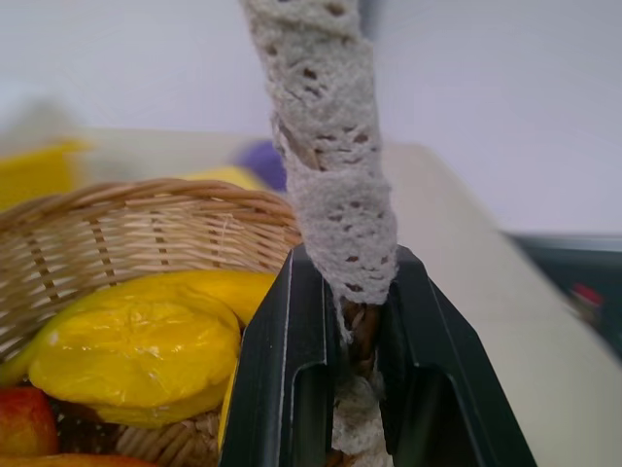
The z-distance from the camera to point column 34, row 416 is 161 millimetres.
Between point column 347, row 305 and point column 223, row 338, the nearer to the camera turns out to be point column 347, row 305.
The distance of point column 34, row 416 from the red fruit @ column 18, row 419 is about 5 millimetres.
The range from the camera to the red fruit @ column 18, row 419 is 157 millimetres.
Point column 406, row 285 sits 67 millimetres from the camera.
